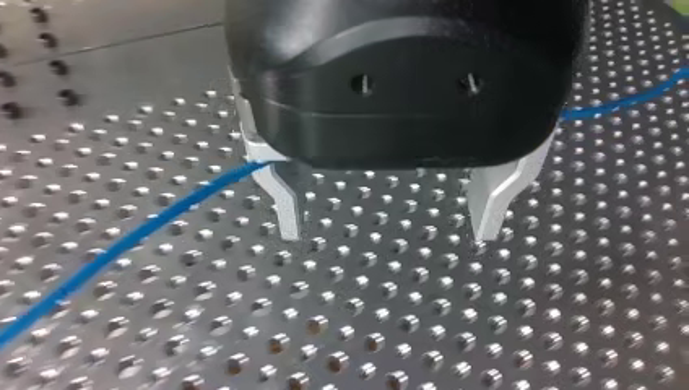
the surface at <452, 368> distance from lens: 0.231 meters
the surface at <202, 203> distance from lens: 0.267 meters
the surface at <117, 119> distance from lens: 0.295 meters
the surface at <667, 186> distance from lens: 0.322 meters
